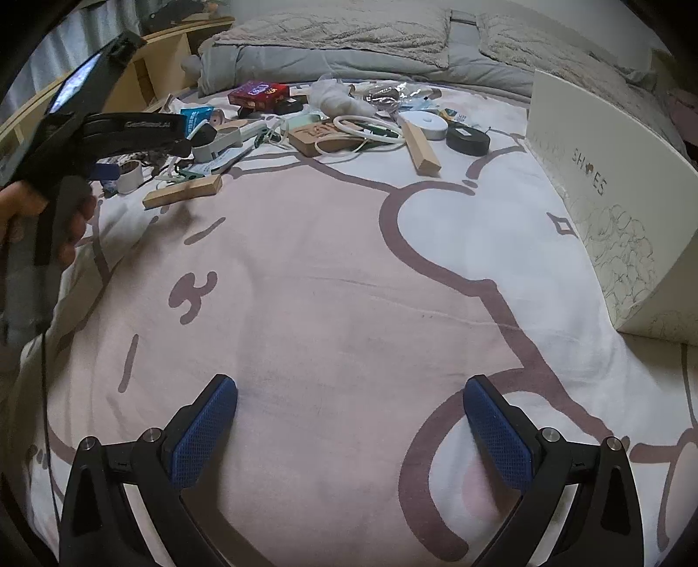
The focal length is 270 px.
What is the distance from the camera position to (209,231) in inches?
6.64

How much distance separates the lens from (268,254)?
150 mm

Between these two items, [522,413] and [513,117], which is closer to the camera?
[522,413]

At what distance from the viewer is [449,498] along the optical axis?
7.7 cm

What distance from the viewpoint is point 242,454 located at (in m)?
0.089

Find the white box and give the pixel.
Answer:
[610, 209]

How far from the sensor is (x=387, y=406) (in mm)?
101

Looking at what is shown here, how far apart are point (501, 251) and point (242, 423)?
166mm

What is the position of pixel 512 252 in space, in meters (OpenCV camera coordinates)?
(0.100, -0.030, 0.144)

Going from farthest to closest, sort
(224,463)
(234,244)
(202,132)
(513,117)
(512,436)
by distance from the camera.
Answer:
(513,117) → (202,132) → (234,244) → (224,463) → (512,436)

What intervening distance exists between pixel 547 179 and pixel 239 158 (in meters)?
0.329

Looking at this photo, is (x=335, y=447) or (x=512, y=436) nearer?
(x=512, y=436)

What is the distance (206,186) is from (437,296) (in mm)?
214

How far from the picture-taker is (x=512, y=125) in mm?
283

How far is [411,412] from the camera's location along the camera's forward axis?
9.8 cm

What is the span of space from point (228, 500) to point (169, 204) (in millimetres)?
255

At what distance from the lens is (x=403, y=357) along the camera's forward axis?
111 millimetres

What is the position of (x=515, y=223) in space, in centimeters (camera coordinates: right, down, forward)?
(11.7, -5.4, 16.0)
